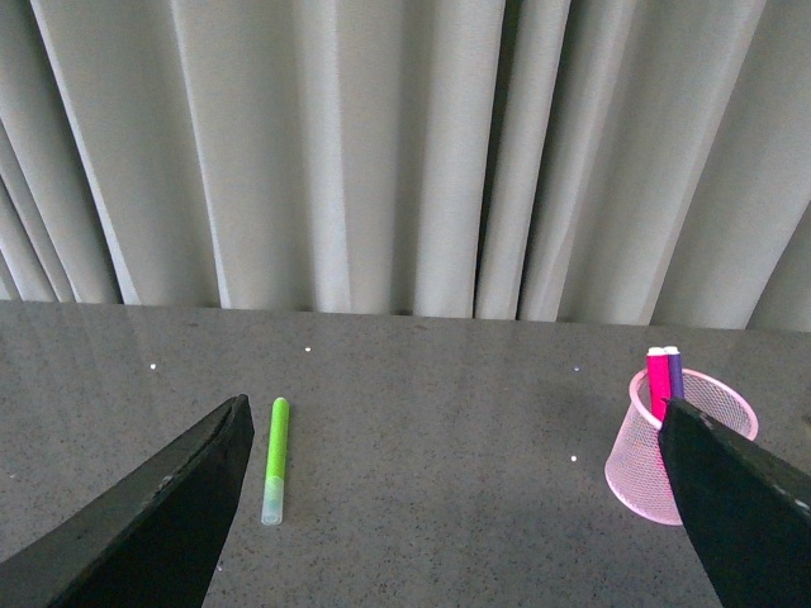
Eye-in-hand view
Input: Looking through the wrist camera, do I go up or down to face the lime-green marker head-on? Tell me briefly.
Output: Shift down.
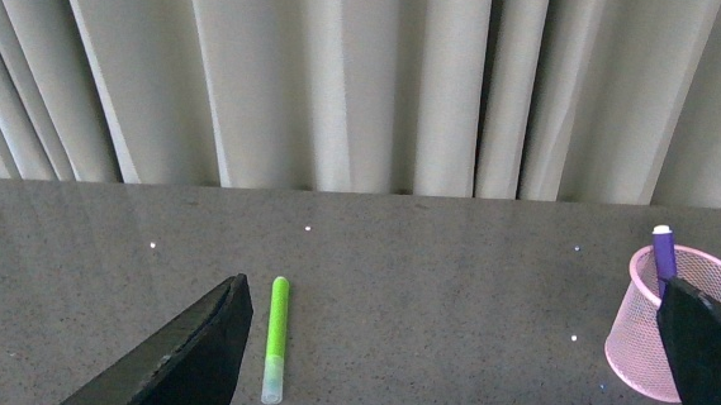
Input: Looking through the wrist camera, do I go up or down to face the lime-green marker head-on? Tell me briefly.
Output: Shift down.
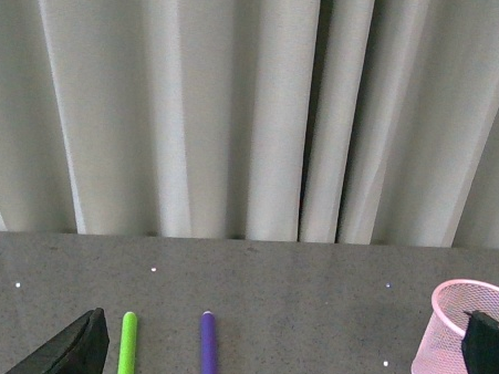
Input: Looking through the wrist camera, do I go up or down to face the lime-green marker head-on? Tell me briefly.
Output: Shift down.
